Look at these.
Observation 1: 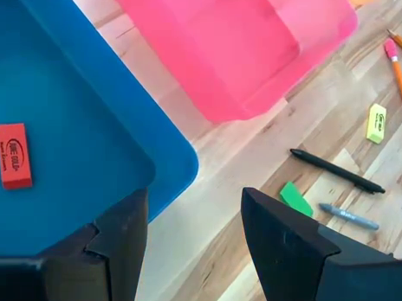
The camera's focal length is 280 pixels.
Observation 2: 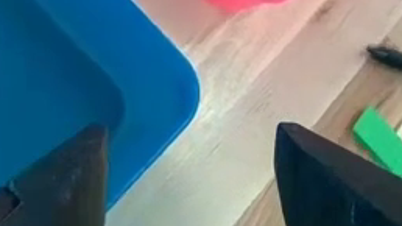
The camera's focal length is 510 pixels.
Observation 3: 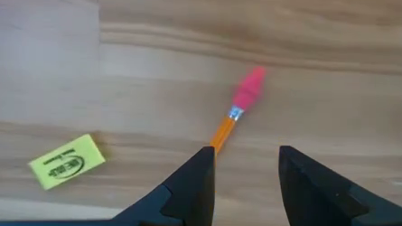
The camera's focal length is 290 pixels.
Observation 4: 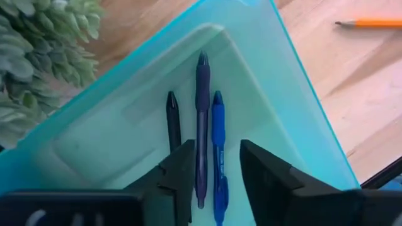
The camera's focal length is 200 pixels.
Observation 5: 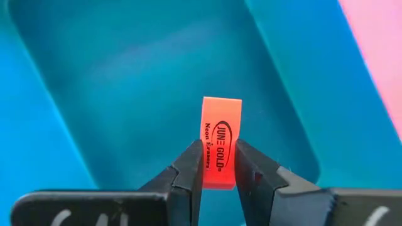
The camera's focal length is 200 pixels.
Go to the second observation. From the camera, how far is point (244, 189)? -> roughly 28 cm
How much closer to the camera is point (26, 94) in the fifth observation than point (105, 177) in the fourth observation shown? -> 4 cm
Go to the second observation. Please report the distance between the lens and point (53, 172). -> roughly 8 cm
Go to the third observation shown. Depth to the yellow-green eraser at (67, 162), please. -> roughly 19 cm
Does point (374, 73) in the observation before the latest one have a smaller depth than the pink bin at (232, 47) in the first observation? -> yes
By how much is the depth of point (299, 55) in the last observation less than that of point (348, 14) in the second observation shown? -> 18 cm
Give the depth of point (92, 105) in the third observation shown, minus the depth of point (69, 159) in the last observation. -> 3 cm
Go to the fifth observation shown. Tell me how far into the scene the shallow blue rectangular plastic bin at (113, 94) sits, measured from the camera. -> roughly 15 cm
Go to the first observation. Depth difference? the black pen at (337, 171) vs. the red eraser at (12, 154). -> roughly 14 cm
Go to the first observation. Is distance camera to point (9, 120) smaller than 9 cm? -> no
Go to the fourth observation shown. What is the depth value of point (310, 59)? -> roughly 18 cm
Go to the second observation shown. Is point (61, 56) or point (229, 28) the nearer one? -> point (61, 56)
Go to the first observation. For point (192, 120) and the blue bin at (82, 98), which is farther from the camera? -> point (192, 120)
